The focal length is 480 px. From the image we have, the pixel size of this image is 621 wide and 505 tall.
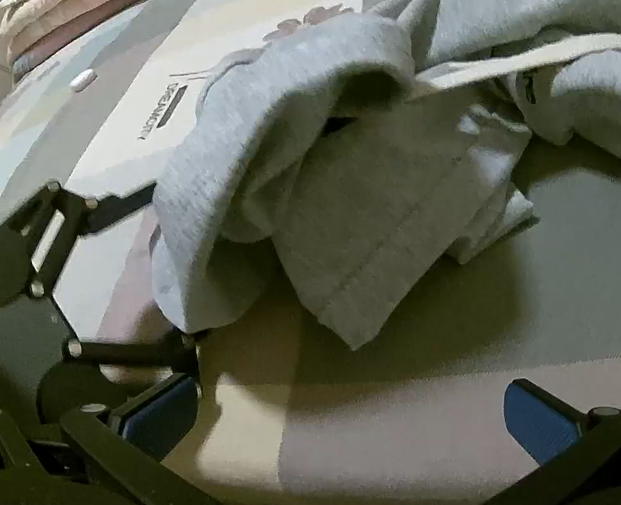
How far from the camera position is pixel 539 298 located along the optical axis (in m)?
0.202

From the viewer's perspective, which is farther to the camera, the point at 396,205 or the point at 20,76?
the point at 20,76

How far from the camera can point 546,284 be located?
0.204 metres

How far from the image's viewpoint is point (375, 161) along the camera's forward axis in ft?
0.712

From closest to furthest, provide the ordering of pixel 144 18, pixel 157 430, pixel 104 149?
pixel 157 430
pixel 104 149
pixel 144 18

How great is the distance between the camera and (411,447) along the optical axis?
0.190 m

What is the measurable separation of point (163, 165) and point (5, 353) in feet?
0.846

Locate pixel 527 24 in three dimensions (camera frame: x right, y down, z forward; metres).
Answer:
(0.117, -0.128, 0.222)

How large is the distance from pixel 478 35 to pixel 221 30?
0.468 m

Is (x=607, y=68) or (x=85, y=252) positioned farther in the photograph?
(x=85, y=252)

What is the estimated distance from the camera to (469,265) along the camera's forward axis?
229 millimetres

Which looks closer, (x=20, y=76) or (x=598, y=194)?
(x=598, y=194)

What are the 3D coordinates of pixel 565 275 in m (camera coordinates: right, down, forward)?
(0.120, 0.010, 0.202)

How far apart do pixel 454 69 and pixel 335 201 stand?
94mm

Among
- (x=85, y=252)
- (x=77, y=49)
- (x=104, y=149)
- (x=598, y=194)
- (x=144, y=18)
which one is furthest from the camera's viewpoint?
(x=77, y=49)

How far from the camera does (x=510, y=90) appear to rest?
239 mm

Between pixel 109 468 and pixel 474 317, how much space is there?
0.595ft

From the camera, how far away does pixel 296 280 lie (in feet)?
0.712

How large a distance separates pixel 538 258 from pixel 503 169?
4.9cm

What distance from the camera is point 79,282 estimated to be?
1.232 ft

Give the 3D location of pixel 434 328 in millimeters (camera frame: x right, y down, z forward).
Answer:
(58, 36, 218)

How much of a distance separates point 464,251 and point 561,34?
0.143m

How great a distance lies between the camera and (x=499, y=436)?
17.6 cm
